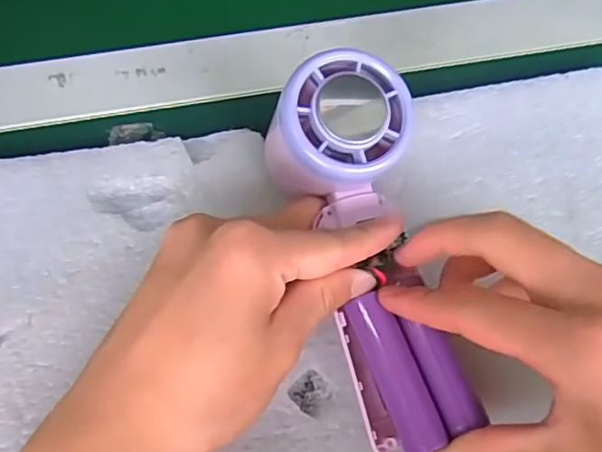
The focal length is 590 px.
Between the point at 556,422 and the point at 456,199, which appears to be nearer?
the point at 556,422

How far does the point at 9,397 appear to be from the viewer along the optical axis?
0.244 meters

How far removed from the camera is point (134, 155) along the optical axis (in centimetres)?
29.1

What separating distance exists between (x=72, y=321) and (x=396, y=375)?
145 mm

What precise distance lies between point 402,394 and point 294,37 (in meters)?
0.206

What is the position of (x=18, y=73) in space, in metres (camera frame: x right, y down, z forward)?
(-0.154, -0.083, 0.316)

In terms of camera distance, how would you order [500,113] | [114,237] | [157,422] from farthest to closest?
[500,113], [114,237], [157,422]

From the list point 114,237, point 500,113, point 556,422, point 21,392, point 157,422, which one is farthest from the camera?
point 500,113

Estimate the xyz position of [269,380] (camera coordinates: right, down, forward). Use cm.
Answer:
(-1.1, 5.4, 20.2)

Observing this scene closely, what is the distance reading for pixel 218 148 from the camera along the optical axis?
29.9 centimetres

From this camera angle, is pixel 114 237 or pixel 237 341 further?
pixel 114 237

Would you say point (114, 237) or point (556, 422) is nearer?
point (556, 422)

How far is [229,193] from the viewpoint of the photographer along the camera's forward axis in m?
0.288

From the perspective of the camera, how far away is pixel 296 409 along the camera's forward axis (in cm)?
25.4

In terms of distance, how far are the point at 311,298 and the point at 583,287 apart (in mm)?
93

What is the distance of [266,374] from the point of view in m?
0.200

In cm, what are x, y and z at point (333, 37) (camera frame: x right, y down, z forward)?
(1.8, -10.4, 33.2)

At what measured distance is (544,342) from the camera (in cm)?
19.2

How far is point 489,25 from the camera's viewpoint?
1.124 feet

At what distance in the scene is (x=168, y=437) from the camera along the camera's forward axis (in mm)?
178

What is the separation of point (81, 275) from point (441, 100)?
20.0 centimetres

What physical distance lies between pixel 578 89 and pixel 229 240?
8.65 inches

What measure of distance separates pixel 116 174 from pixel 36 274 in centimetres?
6.2
